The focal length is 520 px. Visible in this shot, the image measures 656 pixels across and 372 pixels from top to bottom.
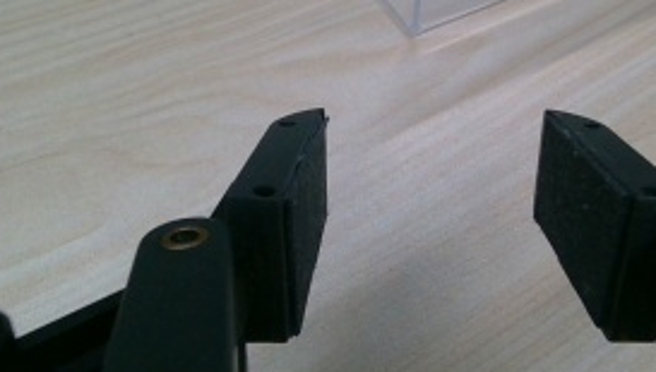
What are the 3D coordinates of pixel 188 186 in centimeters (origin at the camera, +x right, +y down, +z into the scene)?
(-3.8, 0.0, 15.1)

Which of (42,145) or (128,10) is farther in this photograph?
(128,10)

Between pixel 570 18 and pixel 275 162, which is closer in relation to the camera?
pixel 275 162

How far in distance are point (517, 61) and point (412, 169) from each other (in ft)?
0.187

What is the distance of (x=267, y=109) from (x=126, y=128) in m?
0.041

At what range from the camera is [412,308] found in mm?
130

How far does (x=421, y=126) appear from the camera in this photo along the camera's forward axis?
156 millimetres

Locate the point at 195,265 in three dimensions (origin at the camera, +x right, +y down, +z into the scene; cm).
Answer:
(-1.6, 1.0, 6.9)

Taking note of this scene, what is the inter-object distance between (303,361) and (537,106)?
0.335 ft

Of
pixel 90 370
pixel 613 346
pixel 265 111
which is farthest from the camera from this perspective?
pixel 265 111

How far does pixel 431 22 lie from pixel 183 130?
0.087m

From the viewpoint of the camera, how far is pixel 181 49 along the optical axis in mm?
176

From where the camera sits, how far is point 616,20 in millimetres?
174

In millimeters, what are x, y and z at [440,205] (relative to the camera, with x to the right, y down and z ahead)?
(32, 5, 143)

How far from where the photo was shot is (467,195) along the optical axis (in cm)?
14.4

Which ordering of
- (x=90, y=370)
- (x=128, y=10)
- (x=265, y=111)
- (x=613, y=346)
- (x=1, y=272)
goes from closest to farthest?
(x=90, y=370) < (x=613, y=346) < (x=1, y=272) < (x=265, y=111) < (x=128, y=10)

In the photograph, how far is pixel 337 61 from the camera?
0.170 m

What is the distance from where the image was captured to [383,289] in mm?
133

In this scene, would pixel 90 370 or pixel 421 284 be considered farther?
pixel 421 284

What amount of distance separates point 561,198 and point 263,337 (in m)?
0.057

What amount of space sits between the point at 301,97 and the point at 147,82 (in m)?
0.048

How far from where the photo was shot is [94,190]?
15.1cm

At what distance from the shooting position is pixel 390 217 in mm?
142
